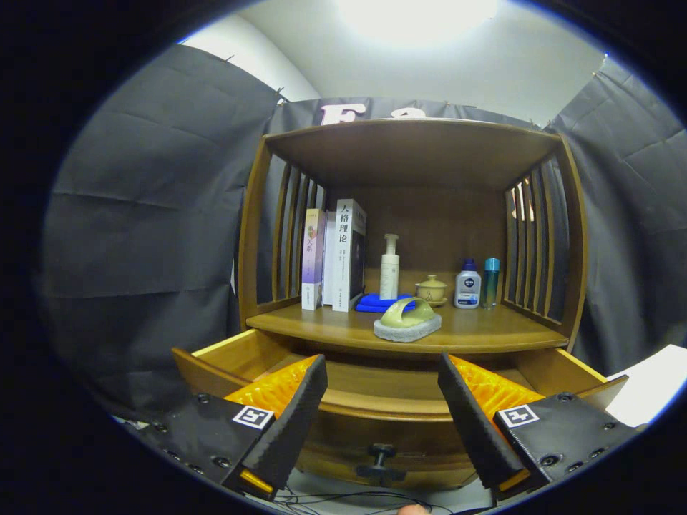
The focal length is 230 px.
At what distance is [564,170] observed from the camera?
0.228 meters

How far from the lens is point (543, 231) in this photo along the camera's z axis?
1.142ft

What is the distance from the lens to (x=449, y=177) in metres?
0.518

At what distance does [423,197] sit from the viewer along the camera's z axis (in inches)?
24.69

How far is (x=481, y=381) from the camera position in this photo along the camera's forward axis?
0.293 feet

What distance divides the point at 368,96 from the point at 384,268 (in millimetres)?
1586

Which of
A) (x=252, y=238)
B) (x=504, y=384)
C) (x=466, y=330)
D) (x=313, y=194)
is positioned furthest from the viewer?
(x=313, y=194)

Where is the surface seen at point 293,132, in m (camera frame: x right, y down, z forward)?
(-0.104, -0.262, 0.370)

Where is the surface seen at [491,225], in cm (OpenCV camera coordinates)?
(41.0, -10.9, 56.0)

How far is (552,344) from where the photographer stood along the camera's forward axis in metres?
0.216

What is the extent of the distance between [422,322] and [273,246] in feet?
1.063

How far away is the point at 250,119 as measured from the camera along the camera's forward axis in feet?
3.496

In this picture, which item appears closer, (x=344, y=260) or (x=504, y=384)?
(x=504, y=384)

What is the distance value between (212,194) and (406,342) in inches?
38.97

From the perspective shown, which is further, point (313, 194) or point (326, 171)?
point (313, 194)

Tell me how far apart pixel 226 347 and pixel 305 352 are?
209 millimetres

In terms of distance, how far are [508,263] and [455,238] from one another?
6.69 inches

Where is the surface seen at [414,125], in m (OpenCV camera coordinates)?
(0.104, -0.251, 0.314)

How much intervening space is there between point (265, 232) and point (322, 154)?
23.88 inches

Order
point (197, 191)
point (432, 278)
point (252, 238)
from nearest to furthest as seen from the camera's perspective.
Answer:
point (252, 238), point (432, 278), point (197, 191)

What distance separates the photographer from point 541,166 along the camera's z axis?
1.039ft

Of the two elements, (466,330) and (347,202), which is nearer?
(466,330)

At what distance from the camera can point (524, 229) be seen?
436 millimetres
